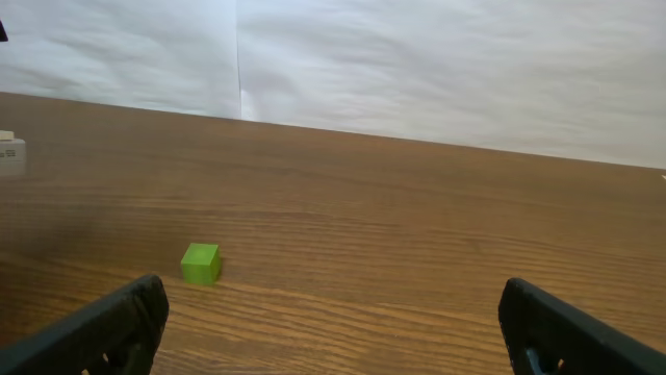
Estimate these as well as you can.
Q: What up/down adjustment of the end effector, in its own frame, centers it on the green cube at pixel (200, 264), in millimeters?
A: 129 millimeters down
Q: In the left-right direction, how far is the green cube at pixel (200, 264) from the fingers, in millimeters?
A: 121 millimeters to the left
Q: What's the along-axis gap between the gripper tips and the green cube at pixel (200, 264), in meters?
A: 0.162 meters
